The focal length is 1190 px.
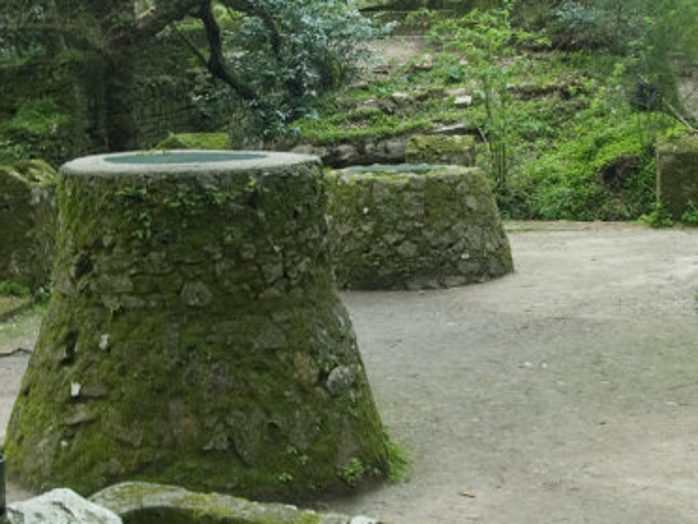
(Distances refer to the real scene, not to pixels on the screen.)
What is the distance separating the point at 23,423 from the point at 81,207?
46.0 inches

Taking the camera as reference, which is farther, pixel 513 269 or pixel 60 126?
pixel 60 126

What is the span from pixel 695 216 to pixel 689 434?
8.49 metres

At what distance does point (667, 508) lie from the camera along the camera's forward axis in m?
5.54

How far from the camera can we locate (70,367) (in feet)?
19.7

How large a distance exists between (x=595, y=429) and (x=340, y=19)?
1403cm

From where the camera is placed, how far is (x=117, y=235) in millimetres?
5842

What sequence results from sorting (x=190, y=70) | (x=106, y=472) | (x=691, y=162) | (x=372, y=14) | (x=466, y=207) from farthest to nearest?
(x=372, y=14) > (x=190, y=70) > (x=691, y=162) > (x=466, y=207) > (x=106, y=472)

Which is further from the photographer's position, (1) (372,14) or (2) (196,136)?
(1) (372,14)

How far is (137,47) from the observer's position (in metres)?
18.9

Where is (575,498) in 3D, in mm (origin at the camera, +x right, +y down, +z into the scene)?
(1110, 1162, 5760)

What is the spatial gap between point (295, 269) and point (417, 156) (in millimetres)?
9043

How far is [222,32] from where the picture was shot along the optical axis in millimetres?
21529

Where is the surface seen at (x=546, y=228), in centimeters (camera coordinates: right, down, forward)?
(259, -44, 1538)

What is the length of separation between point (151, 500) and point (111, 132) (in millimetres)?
14697

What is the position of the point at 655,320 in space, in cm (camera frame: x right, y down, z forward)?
(251, 48, 953)

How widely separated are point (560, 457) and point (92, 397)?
8.13ft

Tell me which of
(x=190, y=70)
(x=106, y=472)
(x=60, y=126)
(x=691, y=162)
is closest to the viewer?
(x=106, y=472)

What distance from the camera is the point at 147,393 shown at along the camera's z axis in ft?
19.0

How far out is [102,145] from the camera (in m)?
18.6

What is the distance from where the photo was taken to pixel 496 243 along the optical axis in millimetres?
11905

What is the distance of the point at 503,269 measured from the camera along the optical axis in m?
11.9

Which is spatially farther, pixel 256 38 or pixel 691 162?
pixel 256 38
